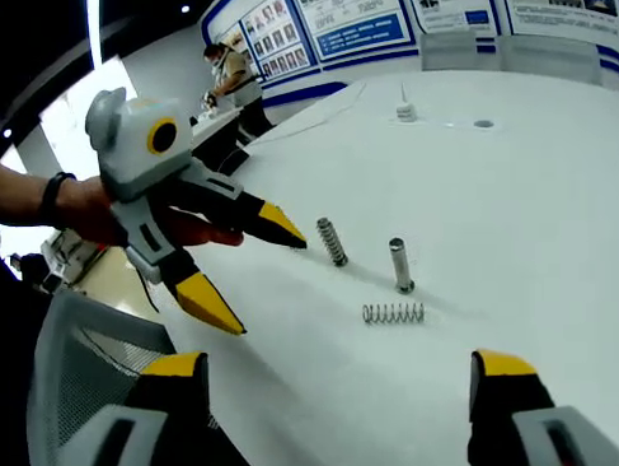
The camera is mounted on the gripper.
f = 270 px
The straight-line distance between point (383, 332) and the spring at (393, 312) is 2.0 centimetres.
Of the bare pin at (401, 264) and point (409, 10), the camera is closer to the bare pin at (401, 264).
The front-to-back separation from point (478, 382) back to the spring at (393, 312) is 14.2 centimetres.
Measured from the camera, point (483, 247) is 22.2 centimetres away.
Point (383, 332) is at a depth of 20.6 centimetres.
The range from the camera to point (188, 229) is 22.0 centimetres.
The z-distance from the camera to point (523, 424) is 3.9 centimetres.
Point (406, 310) has a depth from the camera of 20.9 centimetres.
